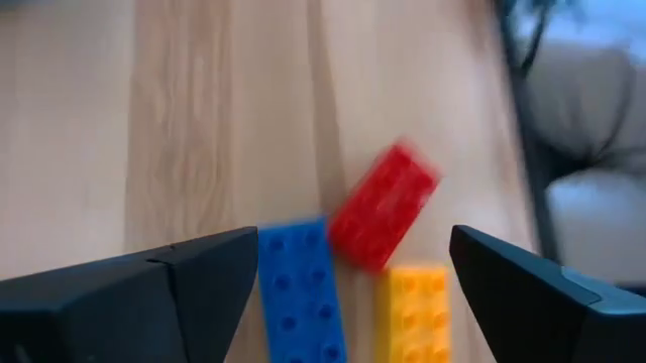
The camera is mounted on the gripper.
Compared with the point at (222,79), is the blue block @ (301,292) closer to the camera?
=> Yes.
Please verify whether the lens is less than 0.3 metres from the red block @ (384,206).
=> Yes.
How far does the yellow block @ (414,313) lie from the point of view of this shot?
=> 0.150 metres.
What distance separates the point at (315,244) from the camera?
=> 0.144 metres.
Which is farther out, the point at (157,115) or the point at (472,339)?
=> The point at (472,339).
